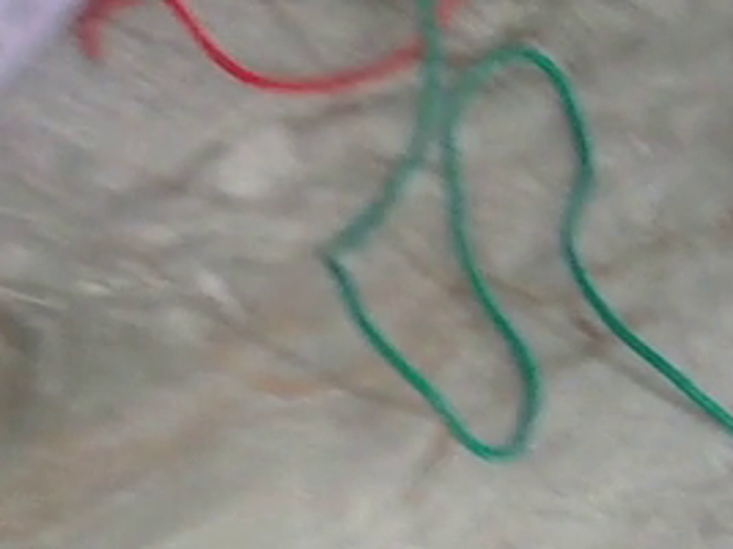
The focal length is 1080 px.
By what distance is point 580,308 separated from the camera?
11.12 inches

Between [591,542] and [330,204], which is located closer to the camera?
[591,542]

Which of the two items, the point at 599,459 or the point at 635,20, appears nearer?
the point at 599,459

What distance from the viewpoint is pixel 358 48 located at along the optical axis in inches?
12.04

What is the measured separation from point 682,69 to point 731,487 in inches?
4.56

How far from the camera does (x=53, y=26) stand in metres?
0.296

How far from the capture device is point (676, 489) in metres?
0.267

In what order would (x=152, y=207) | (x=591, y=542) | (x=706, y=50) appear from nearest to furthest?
(x=591, y=542)
(x=152, y=207)
(x=706, y=50)

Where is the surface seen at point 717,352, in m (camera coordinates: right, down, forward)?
(0.088, 0.020, 0.281)

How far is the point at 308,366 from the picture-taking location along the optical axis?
0.272 m

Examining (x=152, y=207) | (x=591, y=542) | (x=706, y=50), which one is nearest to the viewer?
(x=591, y=542)

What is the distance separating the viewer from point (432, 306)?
280 millimetres

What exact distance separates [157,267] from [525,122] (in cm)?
10.7

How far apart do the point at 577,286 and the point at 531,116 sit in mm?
50

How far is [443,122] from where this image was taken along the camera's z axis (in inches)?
11.78

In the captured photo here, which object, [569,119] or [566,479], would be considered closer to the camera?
[566,479]

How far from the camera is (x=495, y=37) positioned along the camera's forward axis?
310mm

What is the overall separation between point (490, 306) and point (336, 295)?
1.56 inches

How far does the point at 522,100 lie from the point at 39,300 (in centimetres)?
14.1

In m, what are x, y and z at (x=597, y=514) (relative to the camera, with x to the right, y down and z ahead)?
(0.055, 0.058, 0.264)

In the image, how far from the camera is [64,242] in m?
0.280

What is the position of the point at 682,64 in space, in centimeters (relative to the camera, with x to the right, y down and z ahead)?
(8.7, -5.8, 31.0)

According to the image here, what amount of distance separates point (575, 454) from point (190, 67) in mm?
147
